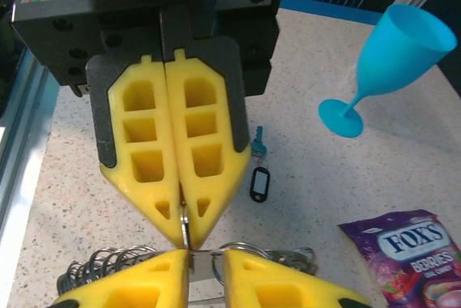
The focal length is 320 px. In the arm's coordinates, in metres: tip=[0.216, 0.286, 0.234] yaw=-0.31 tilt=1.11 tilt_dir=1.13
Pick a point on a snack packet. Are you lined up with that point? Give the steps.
Snack packet: at (412, 267)
Where the gripper would land if lowered straight down: below the picture
Offset right in the picture ≈ 0.276 m
Offset up in the picture ≈ 0.067 m
Picture right, in the arm's axes = (cos(yaw), sin(yaw)) = (cos(-0.31), sin(-0.31)) = (0.952, -0.305)
Picture up, in the arm's axes = (-sin(yaw), cos(yaw)) = (0.305, 0.952)
Move = offset right · picture right + offset up · picture up = 0.276 · (0.952, -0.305) + 0.067 · (0.305, 0.952) = (0.283, -0.020) m
Goal = tip + move = (0.216, 0.286) + (0.283, -0.020) = (0.499, 0.266) m
Length of the move = √(0.283² + (-0.020)²) = 0.284 m
Lined up (within 0.02 m)? 0.284 ≥ 0.02, so no
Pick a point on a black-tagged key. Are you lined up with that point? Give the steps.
Black-tagged key: at (258, 181)
Where the gripper would land if lowered straight down: below the picture
Offset right in the picture ≈ 0.122 m
Offset up in the picture ≈ 0.168 m
Picture right, in the arm's axes = (cos(yaw), sin(yaw)) = (cos(-0.31), sin(-0.31)) = (0.952, -0.305)
Picture up, in the arm's axes = (-sin(yaw), cos(yaw)) = (0.305, 0.952)
Move = offset right · picture right + offset up · picture up = 0.122 · (0.952, -0.305) + 0.168 · (0.305, 0.952) = (0.167, 0.123) m
Goal = tip + move = (0.216, 0.286) + (0.167, 0.123) = (0.383, 0.409) m
Length of the move = √(0.167² + 0.123²) = 0.207 m
Lined up (within 0.02 m)? 0.207 ≥ 0.02, so no
